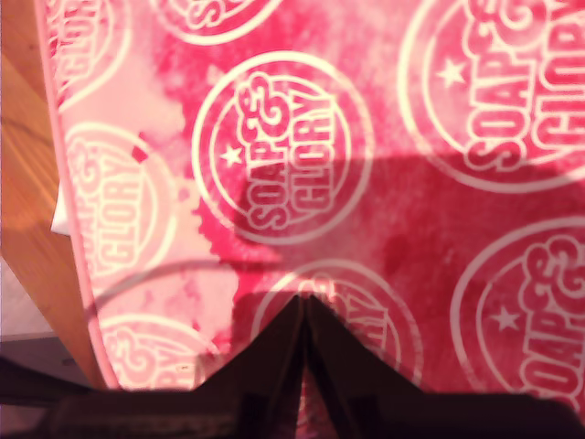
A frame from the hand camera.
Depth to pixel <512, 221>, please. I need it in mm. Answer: It's about 103 millimetres away.
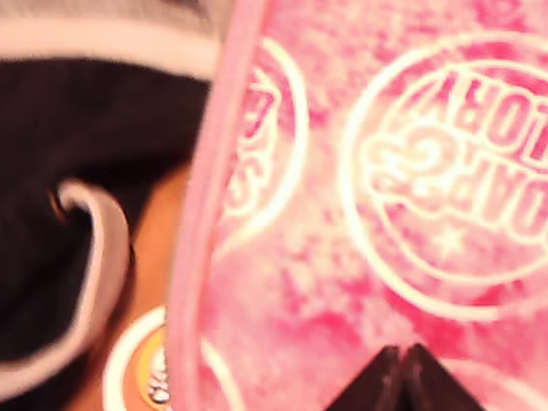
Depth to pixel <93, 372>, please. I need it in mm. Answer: It's about 218 millimetres away.
